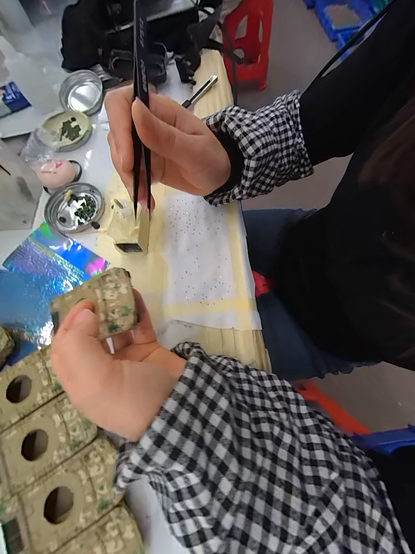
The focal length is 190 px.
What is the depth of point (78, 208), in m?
0.261
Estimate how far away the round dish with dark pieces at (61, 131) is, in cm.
30.8
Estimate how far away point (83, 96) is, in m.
0.313
